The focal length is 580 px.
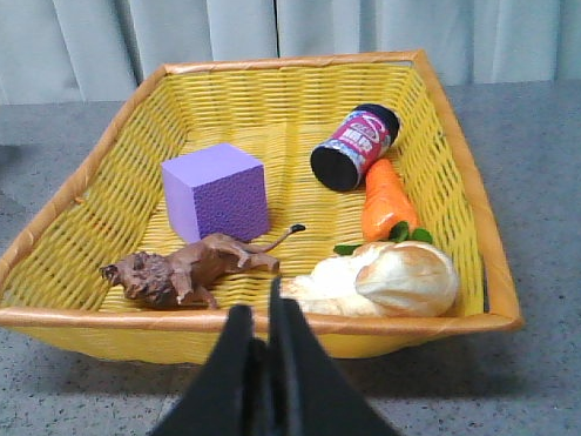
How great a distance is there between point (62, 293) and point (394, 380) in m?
0.212

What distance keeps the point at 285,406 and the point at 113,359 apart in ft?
0.950

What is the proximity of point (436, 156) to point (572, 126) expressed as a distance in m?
0.245

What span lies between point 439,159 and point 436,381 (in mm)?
168

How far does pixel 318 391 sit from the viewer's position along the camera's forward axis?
0.082m

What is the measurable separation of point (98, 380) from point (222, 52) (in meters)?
0.495

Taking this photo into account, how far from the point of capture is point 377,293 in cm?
28.6

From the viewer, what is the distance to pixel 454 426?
0.308 m

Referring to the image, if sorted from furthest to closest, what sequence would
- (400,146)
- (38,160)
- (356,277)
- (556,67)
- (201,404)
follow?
(556,67), (38,160), (400,146), (356,277), (201,404)

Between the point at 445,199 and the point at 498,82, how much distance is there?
0.394 meters

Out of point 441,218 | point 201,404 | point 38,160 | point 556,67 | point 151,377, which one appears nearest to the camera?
point 201,404

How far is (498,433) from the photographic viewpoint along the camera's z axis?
0.304m

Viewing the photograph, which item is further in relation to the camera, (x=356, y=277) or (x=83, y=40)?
(x=83, y=40)

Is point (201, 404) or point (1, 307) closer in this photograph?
point (201, 404)

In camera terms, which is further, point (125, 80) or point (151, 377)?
point (125, 80)

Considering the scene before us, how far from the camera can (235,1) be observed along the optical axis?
0.690 meters

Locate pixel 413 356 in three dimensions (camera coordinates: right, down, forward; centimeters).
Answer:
(7.2, 8.1, 34.9)

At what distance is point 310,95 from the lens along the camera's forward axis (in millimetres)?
609

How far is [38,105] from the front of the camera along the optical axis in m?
0.783

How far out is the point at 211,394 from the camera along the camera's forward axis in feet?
0.266

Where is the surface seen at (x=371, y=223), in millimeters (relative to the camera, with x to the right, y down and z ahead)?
(56, 4, 404)

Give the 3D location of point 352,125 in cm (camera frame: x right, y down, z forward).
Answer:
(5.3, -8.0, 49.9)

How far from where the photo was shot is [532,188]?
0.504m
